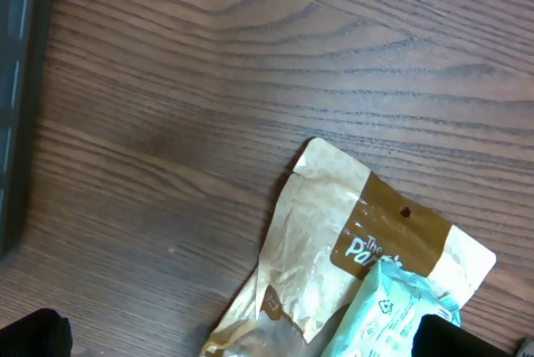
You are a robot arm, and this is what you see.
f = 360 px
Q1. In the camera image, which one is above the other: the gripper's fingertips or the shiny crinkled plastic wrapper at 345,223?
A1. the shiny crinkled plastic wrapper at 345,223

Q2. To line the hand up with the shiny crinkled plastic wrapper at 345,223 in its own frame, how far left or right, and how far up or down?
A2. right 6.7 cm, down 3.6 cm

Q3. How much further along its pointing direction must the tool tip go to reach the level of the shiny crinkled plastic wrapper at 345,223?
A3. 12.1 cm

